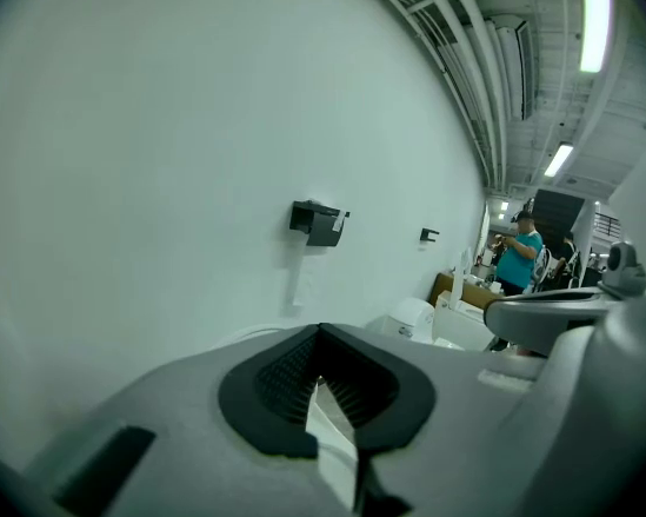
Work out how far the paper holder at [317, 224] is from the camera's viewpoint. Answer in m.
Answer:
0.548 m
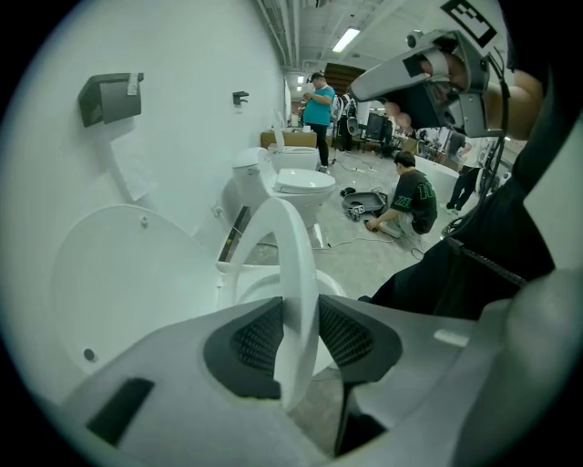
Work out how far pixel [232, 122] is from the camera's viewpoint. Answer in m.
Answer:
0.906 m
